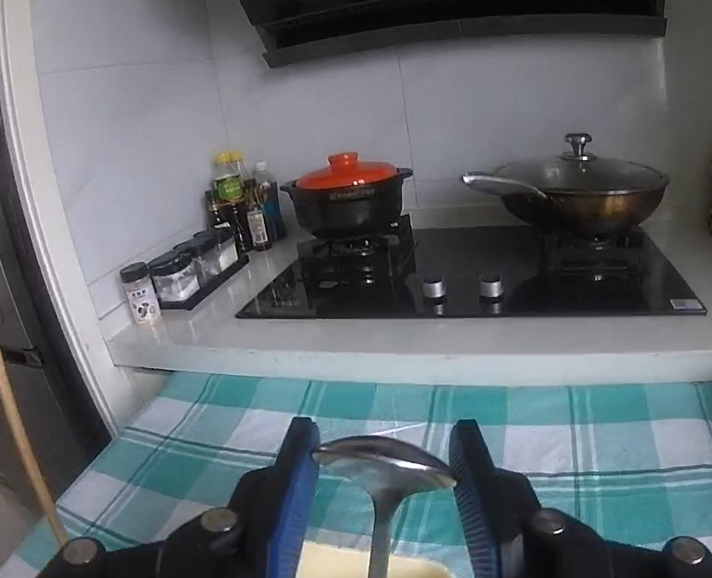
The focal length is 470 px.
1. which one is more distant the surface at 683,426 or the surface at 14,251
surface at 14,251
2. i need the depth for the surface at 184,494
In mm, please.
494
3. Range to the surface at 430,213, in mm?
1118
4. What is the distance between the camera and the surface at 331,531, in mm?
423
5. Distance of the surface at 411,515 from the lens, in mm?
425
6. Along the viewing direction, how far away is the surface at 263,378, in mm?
688
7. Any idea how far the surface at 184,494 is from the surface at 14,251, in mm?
556
